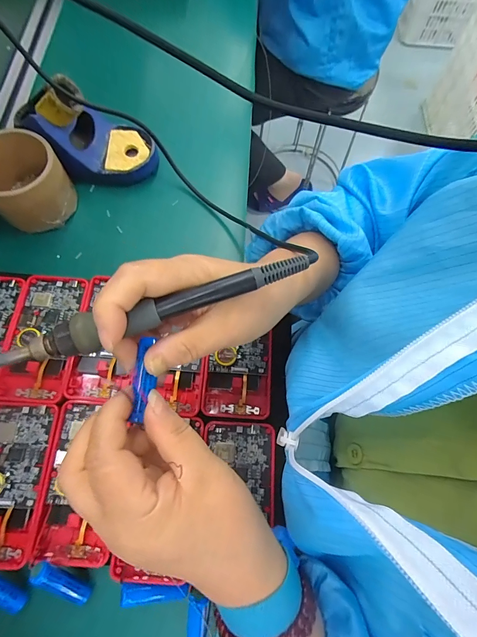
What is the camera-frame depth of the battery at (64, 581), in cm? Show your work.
Edges: (30, 570), (90, 595)
Physical size parallel to the image plane ~ 4.9 cm
Size in pixels = sqrt((90 - 30)**2 + (595 - 570)**2) = 65 px
Focal length ~ 330 px
Distance = focal length * physical size / size in pixels = 330 * 4.9 / 65 = 24.9 cm
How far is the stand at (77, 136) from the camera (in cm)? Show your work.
Edges: (18, 110), (153, 176)
Physical size parallel to the image plane ~ 16.9 cm
Size in pixels = sqrt((153 - 18)**2 + (176 - 110)**2) = 150 px
Distance = focal length * physical size / size in pixels = 330 * 16.9 / 150 = 37.2 cm
